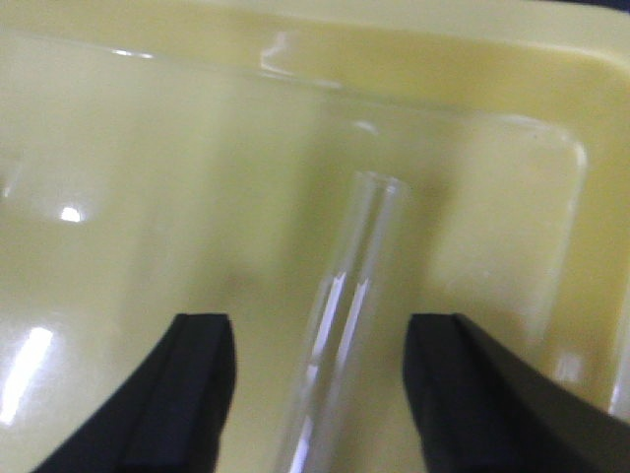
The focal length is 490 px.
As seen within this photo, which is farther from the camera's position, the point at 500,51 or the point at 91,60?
the point at 91,60

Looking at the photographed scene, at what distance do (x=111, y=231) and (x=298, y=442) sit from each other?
0.105m

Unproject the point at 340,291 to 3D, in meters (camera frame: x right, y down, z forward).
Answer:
(0.008, 0.024, 0.163)

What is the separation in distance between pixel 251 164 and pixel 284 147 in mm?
14

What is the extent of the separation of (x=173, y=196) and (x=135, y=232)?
2.1cm

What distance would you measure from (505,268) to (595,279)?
2.4 cm

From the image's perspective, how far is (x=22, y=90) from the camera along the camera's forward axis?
21.2 centimetres

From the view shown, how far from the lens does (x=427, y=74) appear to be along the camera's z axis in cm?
15.1

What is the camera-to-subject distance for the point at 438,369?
0.091m

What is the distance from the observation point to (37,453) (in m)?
0.182

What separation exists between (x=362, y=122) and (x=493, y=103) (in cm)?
4.2

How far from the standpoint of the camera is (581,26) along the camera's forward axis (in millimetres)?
126

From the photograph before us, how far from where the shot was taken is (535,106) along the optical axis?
14.6cm

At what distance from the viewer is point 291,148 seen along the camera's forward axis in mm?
174

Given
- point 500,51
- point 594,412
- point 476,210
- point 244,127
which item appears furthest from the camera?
point 244,127

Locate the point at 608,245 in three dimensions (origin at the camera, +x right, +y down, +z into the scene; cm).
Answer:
(8.3, 0.7, 13.9)

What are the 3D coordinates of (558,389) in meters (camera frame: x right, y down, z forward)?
(0.040, 0.028, 0.081)

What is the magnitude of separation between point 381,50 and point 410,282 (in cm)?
7.3

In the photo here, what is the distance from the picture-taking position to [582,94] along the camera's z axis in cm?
13.5

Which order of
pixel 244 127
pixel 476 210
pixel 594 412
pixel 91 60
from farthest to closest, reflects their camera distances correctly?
pixel 91 60
pixel 244 127
pixel 476 210
pixel 594 412

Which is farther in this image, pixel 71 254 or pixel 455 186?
pixel 71 254

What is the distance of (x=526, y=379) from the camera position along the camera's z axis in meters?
0.083

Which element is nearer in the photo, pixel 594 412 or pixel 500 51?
pixel 594 412
